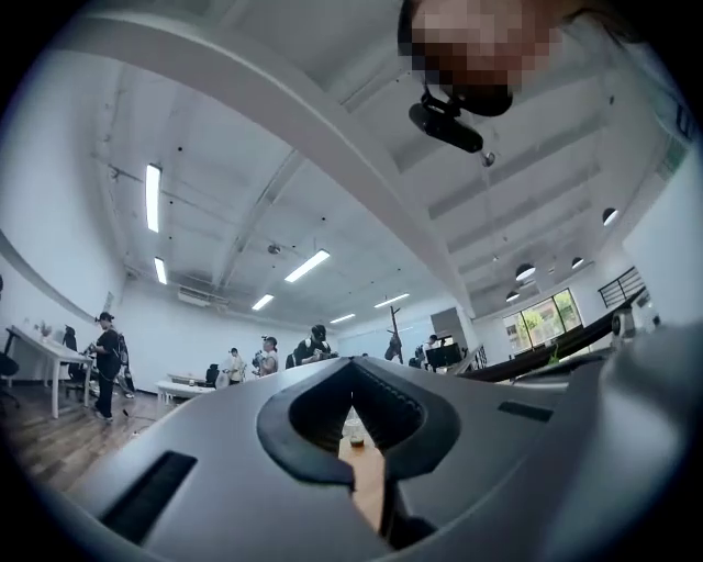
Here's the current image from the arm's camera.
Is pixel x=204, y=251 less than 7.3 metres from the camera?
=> yes
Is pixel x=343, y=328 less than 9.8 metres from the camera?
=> yes
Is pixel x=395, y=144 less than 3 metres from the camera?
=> yes
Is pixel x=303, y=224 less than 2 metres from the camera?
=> no
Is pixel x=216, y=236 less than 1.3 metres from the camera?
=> no
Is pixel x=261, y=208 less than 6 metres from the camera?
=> yes
